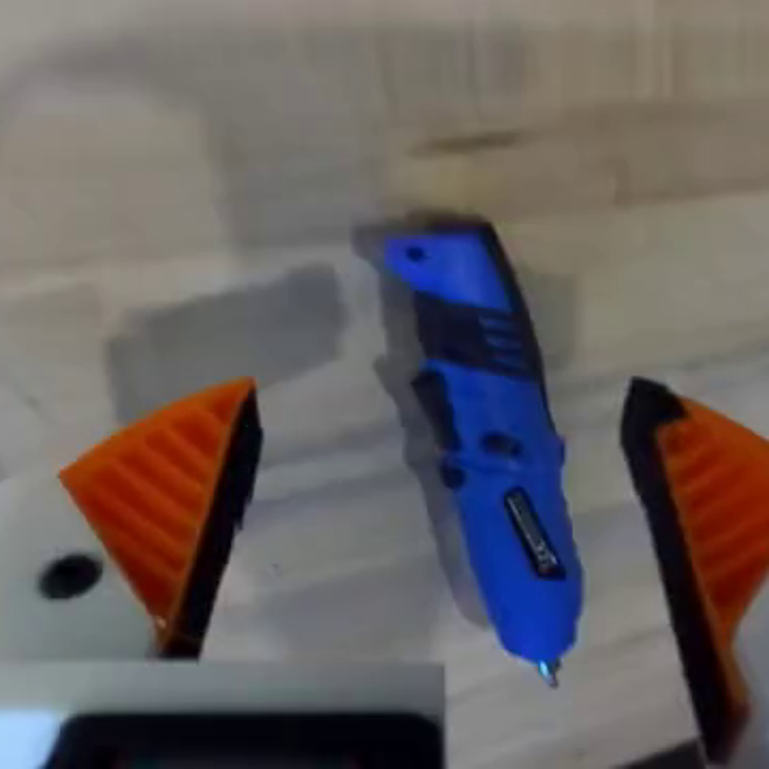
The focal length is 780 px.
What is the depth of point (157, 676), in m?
0.12
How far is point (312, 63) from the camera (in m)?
0.28
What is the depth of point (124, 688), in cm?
11.5
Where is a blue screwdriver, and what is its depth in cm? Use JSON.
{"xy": [477, 383], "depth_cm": 29.9}
